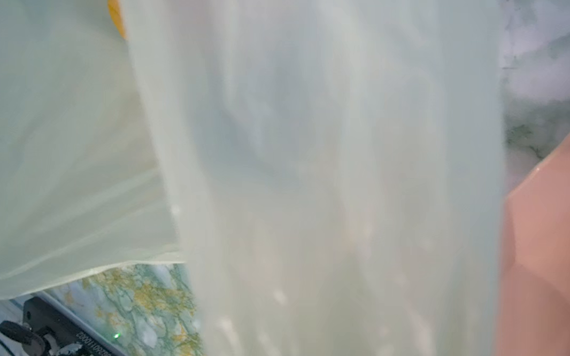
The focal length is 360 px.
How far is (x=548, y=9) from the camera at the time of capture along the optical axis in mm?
158

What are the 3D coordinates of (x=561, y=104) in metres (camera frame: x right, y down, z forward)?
(0.146, -0.037, 0.163)

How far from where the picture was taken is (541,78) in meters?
0.166

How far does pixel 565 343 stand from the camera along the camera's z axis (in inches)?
6.87

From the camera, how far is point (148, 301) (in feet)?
1.226

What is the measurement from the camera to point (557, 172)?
132 mm

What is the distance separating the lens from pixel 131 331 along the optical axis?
1.302ft

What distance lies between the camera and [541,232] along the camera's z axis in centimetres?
15.8

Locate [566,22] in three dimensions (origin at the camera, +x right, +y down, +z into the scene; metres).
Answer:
(0.143, -0.075, 0.155)

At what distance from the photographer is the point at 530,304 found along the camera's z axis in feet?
0.567

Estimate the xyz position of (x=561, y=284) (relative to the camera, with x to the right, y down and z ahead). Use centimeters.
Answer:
(14.8, 5.4, 16.9)

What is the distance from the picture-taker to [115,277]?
1.285 ft
